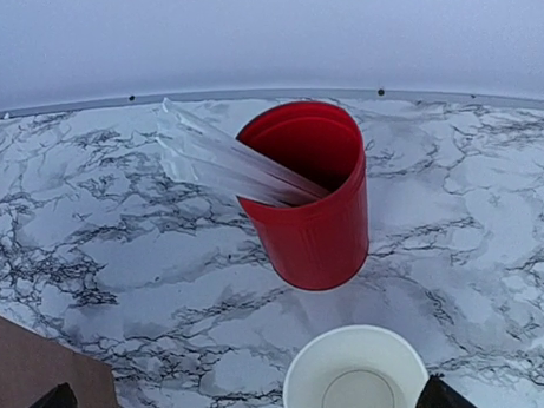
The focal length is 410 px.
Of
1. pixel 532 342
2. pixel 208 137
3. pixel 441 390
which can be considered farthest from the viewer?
pixel 532 342

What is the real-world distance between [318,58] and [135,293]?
1.250 feet

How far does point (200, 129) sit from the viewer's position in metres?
0.281

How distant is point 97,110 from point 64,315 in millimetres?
370

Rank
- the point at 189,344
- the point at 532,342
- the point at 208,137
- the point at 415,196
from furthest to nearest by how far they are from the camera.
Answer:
the point at 415,196, the point at 189,344, the point at 532,342, the point at 208,137

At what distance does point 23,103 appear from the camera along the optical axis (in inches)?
29.07

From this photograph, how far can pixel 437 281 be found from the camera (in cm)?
37.4

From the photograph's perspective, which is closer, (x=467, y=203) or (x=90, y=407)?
(x=90, y=407)

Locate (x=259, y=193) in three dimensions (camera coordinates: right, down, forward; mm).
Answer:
(-9, -7, 297)

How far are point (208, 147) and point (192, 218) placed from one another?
217 mm

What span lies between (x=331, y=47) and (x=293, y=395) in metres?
0.429

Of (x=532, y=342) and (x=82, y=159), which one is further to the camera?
(x=82, y=159)

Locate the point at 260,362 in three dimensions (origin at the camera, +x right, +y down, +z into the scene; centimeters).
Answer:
(-1.0, 15.1, 36.8)

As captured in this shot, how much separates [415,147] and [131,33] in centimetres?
43.2

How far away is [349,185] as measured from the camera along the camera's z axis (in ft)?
0.905

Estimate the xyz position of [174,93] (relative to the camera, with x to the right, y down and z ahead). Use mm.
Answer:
(-156, -178, 626)

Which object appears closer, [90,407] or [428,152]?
[90,407]

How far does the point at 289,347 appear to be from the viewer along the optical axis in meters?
0.371

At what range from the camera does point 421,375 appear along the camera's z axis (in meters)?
0.219

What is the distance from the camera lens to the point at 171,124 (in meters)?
0.264

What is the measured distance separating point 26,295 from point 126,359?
19.3cm

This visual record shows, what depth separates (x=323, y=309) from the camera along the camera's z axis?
1.264 ft

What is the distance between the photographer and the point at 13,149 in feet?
2.154
